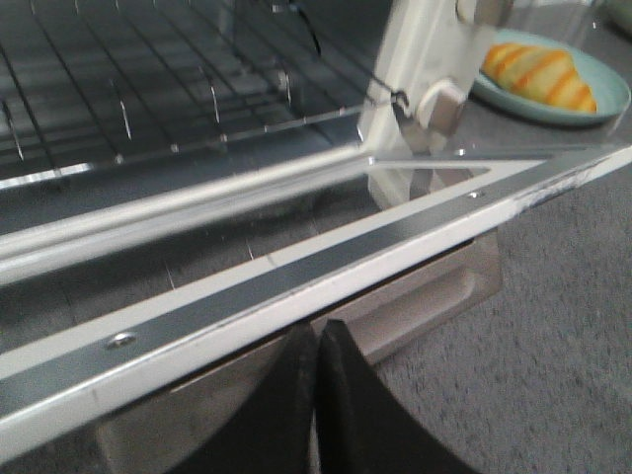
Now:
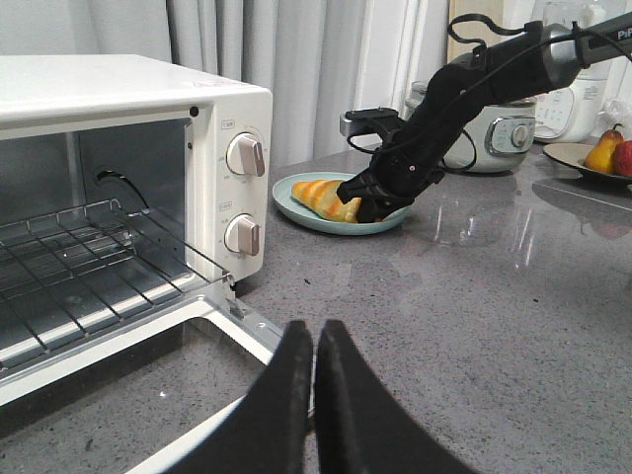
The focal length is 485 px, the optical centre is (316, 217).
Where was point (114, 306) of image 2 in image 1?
[267, 173]
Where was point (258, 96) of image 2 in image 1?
out of view
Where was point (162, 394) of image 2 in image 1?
hidden
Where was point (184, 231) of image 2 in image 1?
[363, 88]
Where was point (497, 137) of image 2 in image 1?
out of view
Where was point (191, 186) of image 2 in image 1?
[394, 24]
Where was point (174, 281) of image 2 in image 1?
[338, 153]
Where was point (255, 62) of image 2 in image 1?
out of view
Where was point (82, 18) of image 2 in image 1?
out of view
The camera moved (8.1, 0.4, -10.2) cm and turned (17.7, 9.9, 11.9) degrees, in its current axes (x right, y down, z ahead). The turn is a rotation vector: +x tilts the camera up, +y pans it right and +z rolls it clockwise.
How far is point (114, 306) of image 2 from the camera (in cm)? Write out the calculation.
In image 1: (267, 173)
Lens distortion: small
With the camera's turn undone = (267, 173) rotated by (-17.7, -9.9, -11.9) degrees = (185, 346)
Shift in x = 185 - 114 = 71 px
Pixels from centre = 185 - 316 = -131 px
Depth = (focal length · move right - pixels from centre · move ahead) / shift = (485 · 8.1 - (-131) · (-10.2)) / 71 = (3928.5 - 1336.2) / 71 = 2592.3 / 71 = 36.5 cm
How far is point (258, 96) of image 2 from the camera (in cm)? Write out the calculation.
In image 1: out of view, so can't triangulate
Depth ≈ 38.9 cm
